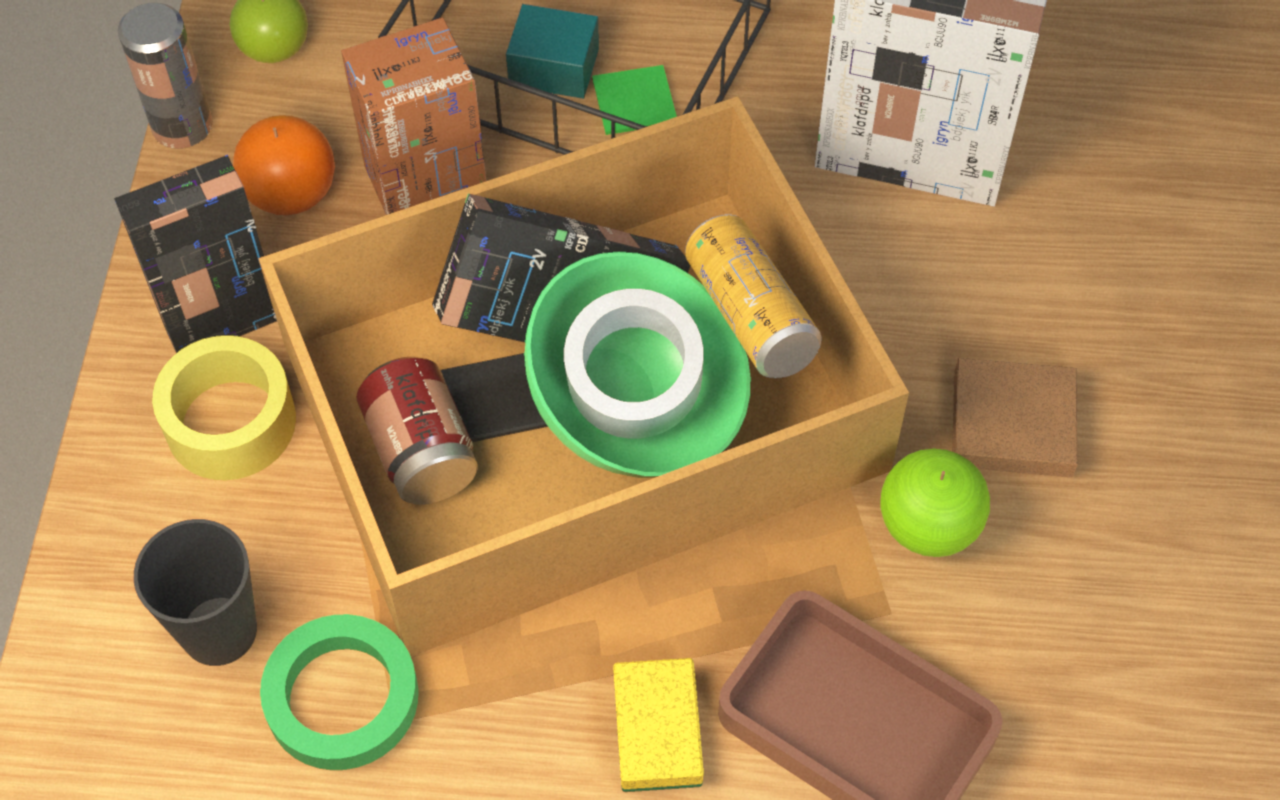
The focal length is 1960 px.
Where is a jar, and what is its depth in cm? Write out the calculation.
Location: (417, 430)
Opposite edges: (387, 362), (446, 498)
Span in pixels = √((446 − 387)² + (498 − 362)²) = 148 px
Physical span ≈ 11.4 cm
Depth = focal length × physical span / span in pixels = 1960 × 11.4 / 148 = 151.0 cm
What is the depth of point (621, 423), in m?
1.445
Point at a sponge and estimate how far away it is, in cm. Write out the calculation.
Location: (658, 725)
Opposite edges: (617, 727), (698, 722)
Span in pixels = √((698 − 617)² + (727 − 722)²) = 81 px
Physical span ≈ 5.8 cm
Depth = focal length × physical span / span in pixels = 1960 × 5.8 / 81 = 140.3 cm
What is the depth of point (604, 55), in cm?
174.6
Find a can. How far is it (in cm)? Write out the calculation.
Location: (752, 296)
Opposite edges: (703, 222), (801, 369)
Span in pixels = √((801 − 703)² + (369 − 222)²) = 177 px
Physical span ≈ 14.0 cm
Depth = focal length × physical span / span in pixels = 1960 × 14.0 / 177 = 155.0 cm
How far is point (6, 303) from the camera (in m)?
2.592
